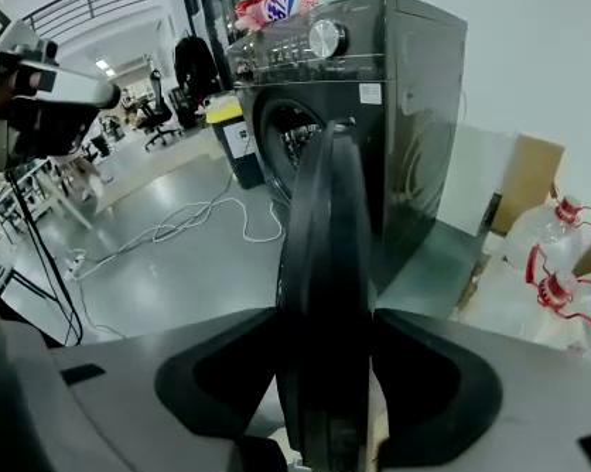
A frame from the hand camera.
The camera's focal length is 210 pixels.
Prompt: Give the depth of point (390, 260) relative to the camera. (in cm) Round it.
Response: Approximately 63cm

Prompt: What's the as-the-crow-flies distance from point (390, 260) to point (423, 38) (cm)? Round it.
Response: Approximately 59cm

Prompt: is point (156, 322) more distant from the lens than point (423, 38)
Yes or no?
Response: Yes

